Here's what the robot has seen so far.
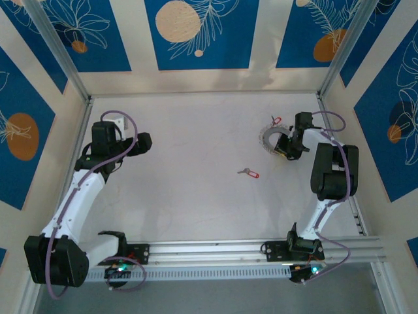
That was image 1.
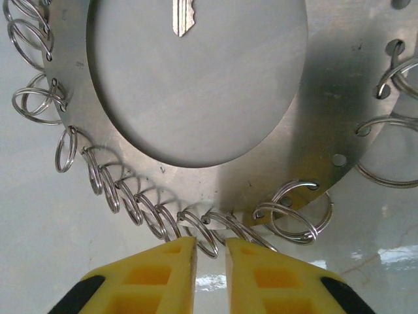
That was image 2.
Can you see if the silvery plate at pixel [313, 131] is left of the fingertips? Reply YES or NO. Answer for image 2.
NO.
